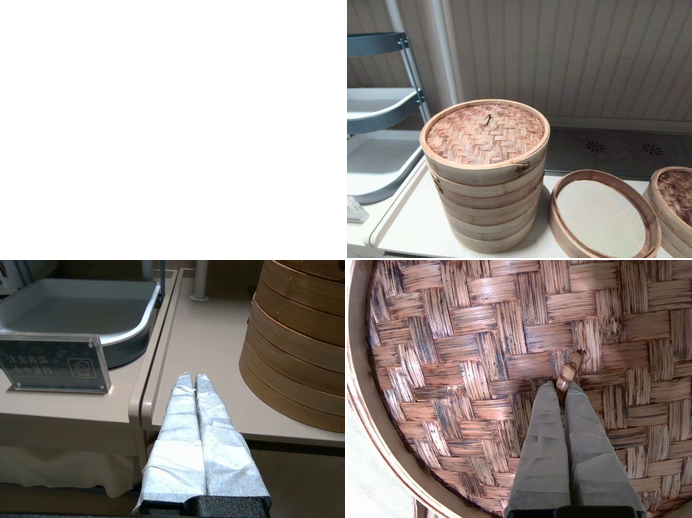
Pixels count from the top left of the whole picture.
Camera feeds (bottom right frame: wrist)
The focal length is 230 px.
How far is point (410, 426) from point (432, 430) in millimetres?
17

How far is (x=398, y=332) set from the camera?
0.140 meters

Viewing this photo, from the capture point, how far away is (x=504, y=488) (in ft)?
0.538

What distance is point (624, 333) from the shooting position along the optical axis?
0.117m

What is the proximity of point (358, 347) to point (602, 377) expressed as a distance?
142 mm

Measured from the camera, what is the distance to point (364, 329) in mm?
143

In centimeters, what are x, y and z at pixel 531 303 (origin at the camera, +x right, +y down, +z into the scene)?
(0.7, -4.5, 12.0)

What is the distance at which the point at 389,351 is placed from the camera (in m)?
0.145

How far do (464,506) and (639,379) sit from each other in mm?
151

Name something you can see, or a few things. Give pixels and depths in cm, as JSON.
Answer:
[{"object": "dark woven lid", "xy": [633, 367], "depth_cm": 12.3}]

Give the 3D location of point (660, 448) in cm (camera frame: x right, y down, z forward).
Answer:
(9.0, 3.8, 13.8)

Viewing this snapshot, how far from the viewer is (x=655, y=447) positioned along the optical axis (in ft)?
0.454

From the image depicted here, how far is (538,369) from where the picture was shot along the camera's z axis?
0.131m

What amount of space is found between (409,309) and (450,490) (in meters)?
0.127

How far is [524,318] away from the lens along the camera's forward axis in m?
0.123
